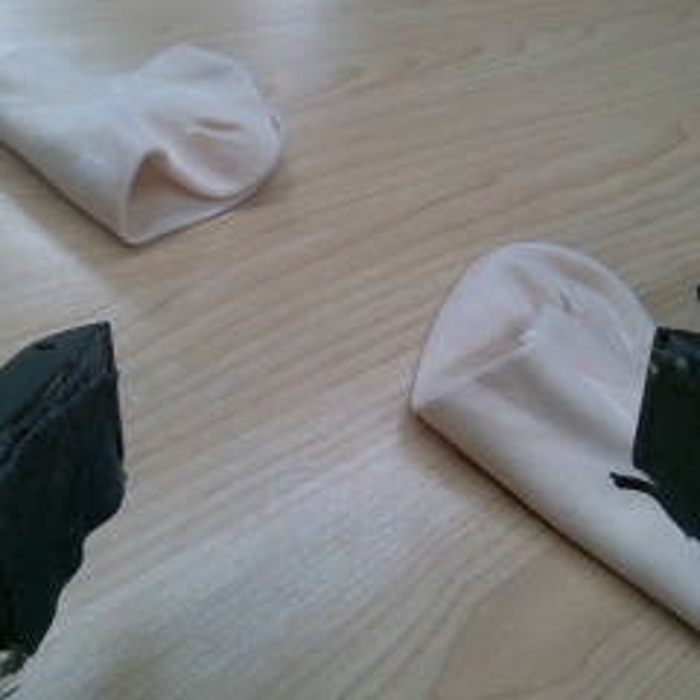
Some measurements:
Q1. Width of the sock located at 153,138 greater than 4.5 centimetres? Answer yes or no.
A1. yes

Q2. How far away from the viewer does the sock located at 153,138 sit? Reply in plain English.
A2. Estimated at 19 centimetres.

